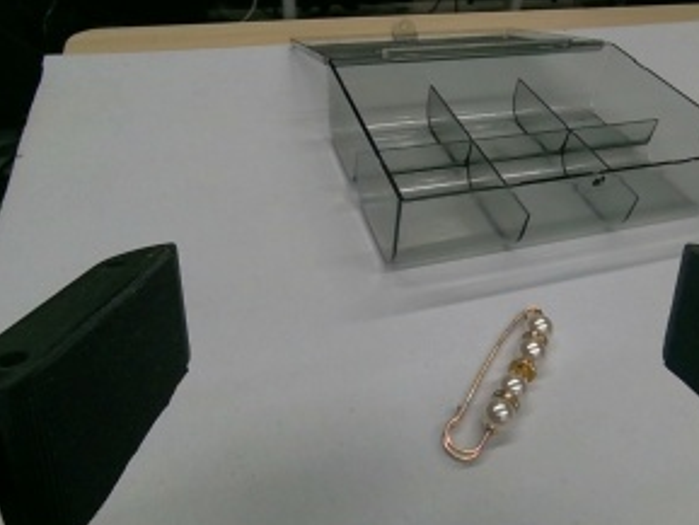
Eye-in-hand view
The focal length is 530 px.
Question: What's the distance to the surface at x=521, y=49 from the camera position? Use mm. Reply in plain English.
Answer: Depth: 310 mm.

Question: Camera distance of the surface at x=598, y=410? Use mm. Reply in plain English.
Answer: Approximately 189 mm.

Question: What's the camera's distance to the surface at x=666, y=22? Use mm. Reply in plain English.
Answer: The camera is 459 mm from the surface at x=666, y=22.

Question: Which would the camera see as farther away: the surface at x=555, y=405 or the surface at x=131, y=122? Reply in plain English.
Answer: The surface at x=131, y=122 is farther.

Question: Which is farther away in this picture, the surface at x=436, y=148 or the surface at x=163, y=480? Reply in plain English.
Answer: The surface at x=436, y=148 sits farther back.

